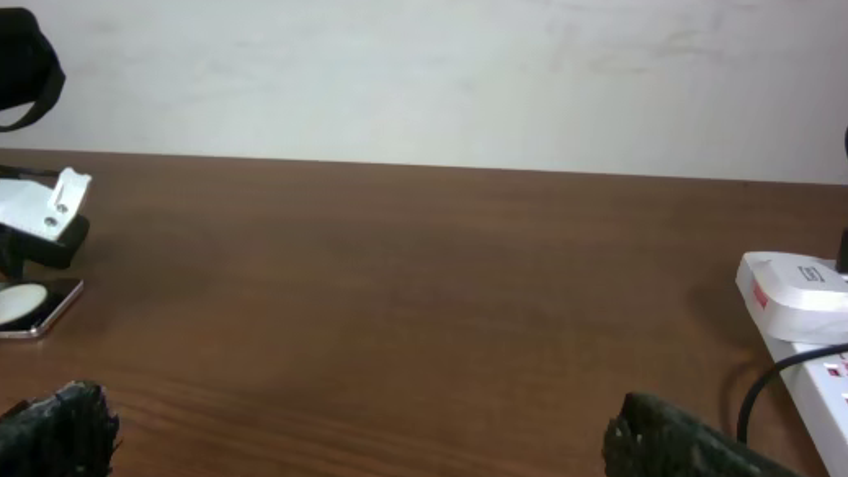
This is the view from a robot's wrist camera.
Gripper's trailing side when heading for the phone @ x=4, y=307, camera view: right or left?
right

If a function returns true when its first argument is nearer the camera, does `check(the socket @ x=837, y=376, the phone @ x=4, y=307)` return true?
yes

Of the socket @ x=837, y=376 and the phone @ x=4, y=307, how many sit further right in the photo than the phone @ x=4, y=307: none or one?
one

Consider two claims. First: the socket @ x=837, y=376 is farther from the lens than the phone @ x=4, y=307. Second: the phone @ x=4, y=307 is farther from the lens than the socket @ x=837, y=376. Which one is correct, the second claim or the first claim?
the second claim

